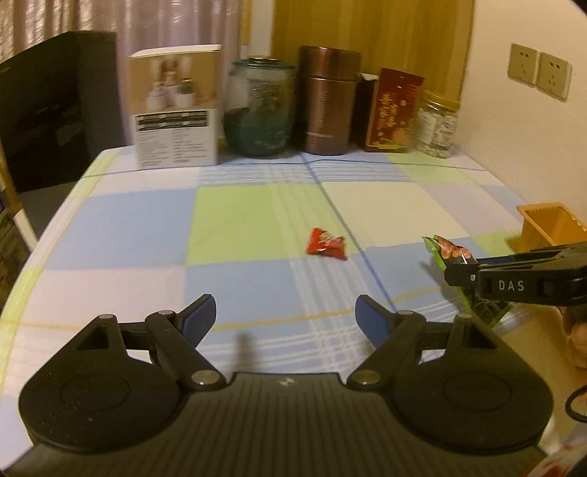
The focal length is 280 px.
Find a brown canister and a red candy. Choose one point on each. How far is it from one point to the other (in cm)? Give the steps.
Brown canister: at (329, 72), depth ≈ 39.1 cm
Red candy: at (321, 244), depth ≈ 27.2 cm
Offset in the image plane ≈ 27.6 cm
Depth offset = 39.1 - 27.2 = 11.9 cm
Total distance = sqrt(offset in the image plane^2 + depth offset^2) = sqrt(27.6^2 + 11.9^2) = 30.1 cm
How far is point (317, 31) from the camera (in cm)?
41.5
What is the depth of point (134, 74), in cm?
29.3
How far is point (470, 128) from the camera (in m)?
0.551
